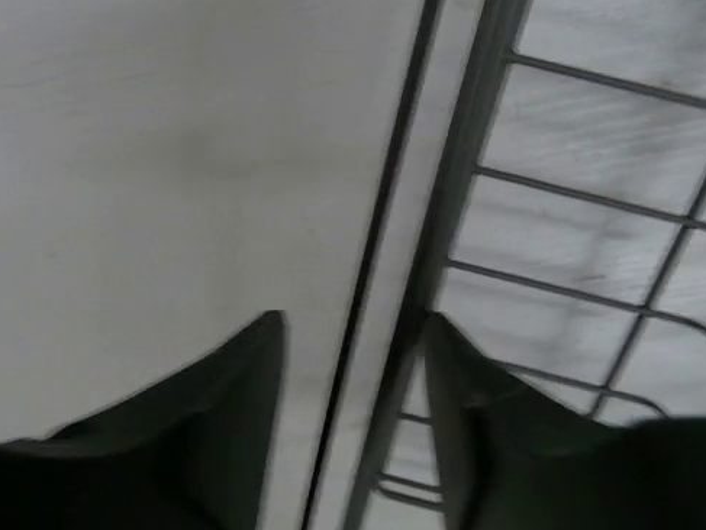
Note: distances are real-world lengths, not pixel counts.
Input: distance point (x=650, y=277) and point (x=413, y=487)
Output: About 131 mm, straight-line.
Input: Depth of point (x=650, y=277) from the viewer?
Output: Estimated at 186 mm.
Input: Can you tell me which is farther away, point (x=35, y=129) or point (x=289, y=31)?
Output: The farther one is point (x=35, y=129).
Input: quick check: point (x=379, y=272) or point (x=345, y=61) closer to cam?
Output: Pretty sure it's point (x=345, y=61).
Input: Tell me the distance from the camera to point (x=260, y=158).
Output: It's roughly 189 mm from the lens.
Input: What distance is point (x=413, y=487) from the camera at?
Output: Close to 244 mm.
